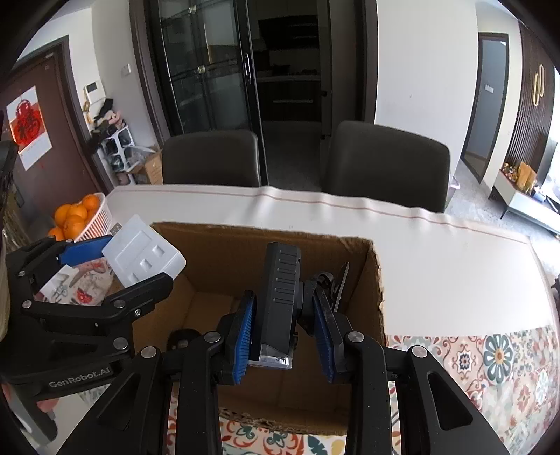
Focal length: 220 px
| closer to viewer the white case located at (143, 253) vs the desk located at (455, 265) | white case |
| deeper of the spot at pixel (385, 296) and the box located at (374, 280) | spot at pixel (385, 296) |
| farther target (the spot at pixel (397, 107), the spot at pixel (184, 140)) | spot at pixel (397, 107) |
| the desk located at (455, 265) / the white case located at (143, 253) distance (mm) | 466 |
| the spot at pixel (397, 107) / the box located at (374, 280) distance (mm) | 1178 |
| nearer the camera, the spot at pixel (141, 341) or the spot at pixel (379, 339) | spot at pixel (379, 339) |
